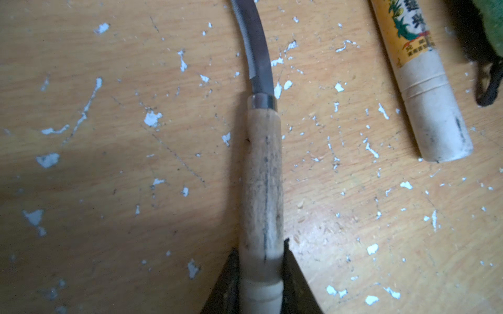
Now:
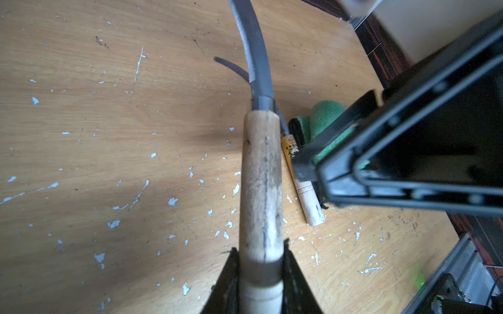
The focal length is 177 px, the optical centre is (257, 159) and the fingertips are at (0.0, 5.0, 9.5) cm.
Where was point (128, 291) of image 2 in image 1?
[92, 271]
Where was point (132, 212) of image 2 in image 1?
[78, 138]
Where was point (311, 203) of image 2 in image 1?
[445, 114]
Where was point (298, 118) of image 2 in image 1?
out of view
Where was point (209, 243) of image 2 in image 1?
[228, 194]
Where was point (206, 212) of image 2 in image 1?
[218, 139]
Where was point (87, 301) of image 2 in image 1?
[29, 285]
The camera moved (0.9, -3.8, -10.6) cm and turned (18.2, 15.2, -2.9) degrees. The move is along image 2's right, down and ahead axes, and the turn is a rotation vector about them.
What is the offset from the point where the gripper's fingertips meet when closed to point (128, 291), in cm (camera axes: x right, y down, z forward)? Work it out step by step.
In image 1: (92, 271)
Lens distortion: small
Without the rotation = (92, 271) rotated by (-18.2, -15.2, 2.9) degrees = (-171, 458)
Shift in x = -171 - 128 = -299 px
Pixels from centre = -171 - 257 = -428 px
Depth = (focal length * move right - pixels from centre * move ahead) / shift = (177 * 0.9 - (-428) * (-10.6)) / (-299) = (159.3 - 4536.8) / (-299) = -4377.5 / (-299) = 14.6 cm
Right of the camera ≈ -10.8 cm
Down from the camera ≈ 10.3 cm
Offset = (right, down, depth) - fingertips = (-10.8, 10.3, 14.6) - (0.0, 5.0, 9.5) = (-10.8, 5.3, 5.1) cm
Would the fingertips close on that exact spot? no
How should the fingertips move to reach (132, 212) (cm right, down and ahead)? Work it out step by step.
In image 1: (78, 138)
Lens distortion: small
Without the rotation = (78, 138) rotated by (-18.2, -15.2, 2.9) degrees = (-56, 184)
Shift in x = -56 - 132 = -188 px
Pixels from centre = -56 - 257 = -313 px
Depth = (focal length * move right - pixels from centre * move ahead) / shift = (177 * 0.9 - (-313) * (-10.6)) / (-188) = (159.3 - 3317.8) / (-188) = -3158.5 / (-188) = 16.8 cm
Right of the camera ≈ -12.0 cm
Down from the camera ≈ 4.7 cm
Offset = (right, down, depth) - fingertips = (-12.0, 4.7, 16.8) - (0.0, 5.0, 9.5) = (-12.0, -0.3, 7.3) cm
Would the fingertips close on that exact spot? no
